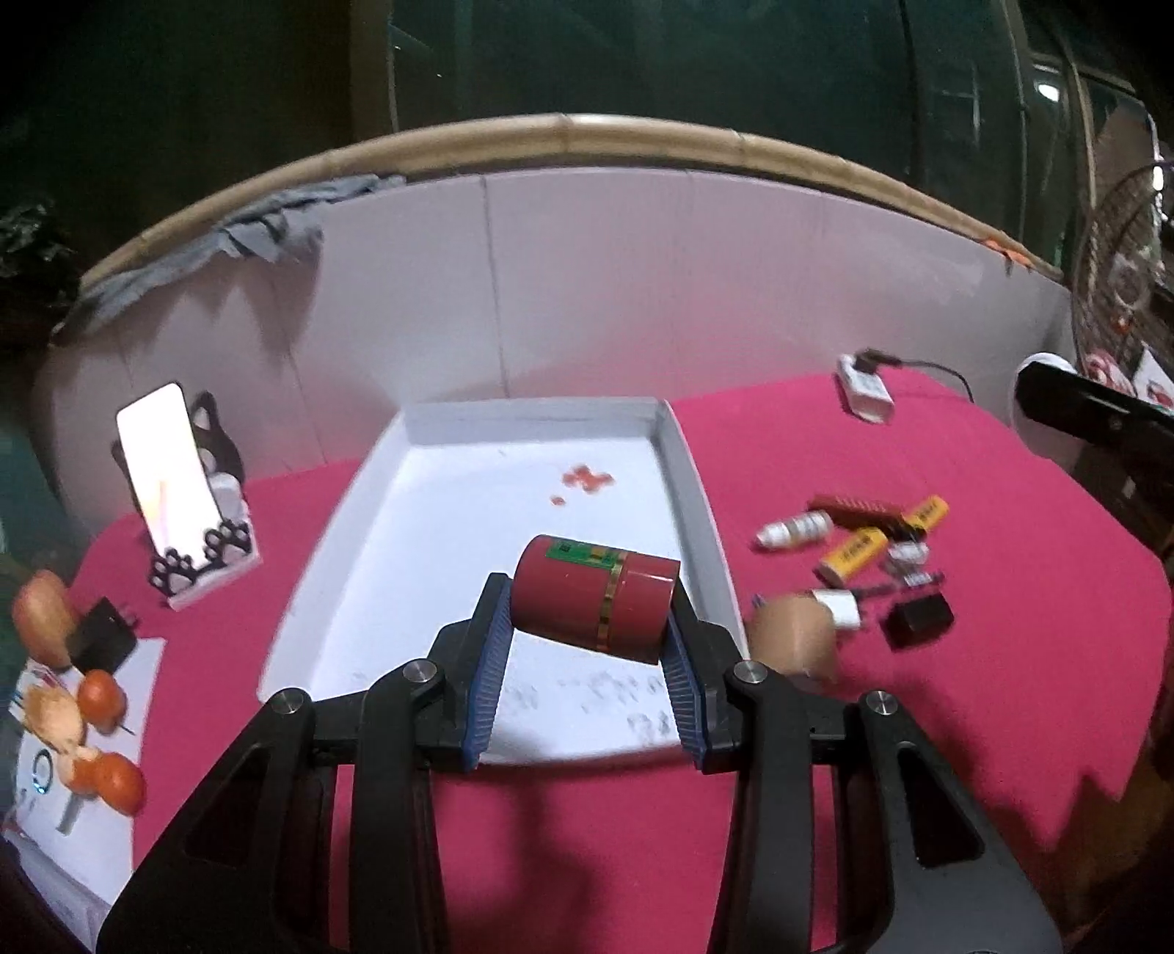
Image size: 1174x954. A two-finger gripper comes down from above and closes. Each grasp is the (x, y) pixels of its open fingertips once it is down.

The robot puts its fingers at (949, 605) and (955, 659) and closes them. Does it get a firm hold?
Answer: No

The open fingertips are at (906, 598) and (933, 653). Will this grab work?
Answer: Yes

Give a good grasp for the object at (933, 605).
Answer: [[896, 598], [947, 650]]

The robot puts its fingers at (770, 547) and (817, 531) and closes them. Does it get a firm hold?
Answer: No

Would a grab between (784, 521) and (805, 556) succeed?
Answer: Yes

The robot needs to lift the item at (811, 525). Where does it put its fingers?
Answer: [[778, 519], [812, 560]]

